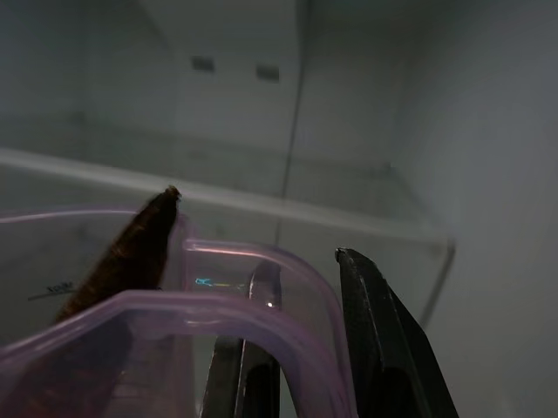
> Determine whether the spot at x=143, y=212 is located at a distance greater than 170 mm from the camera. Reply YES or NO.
NO
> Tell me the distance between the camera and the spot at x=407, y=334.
Roughly 71 mm.
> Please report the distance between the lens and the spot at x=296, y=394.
The spot at x=296, y=394 sits about 71 mm away.
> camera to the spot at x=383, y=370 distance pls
Roughly 64 mm from the viewpoint.
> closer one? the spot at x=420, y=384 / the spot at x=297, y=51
The spot at x=420, y=384 is closer to the camera.
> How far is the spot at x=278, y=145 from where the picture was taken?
450 mm, roughly.
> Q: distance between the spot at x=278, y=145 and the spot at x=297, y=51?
Around 113 mm, point to point.
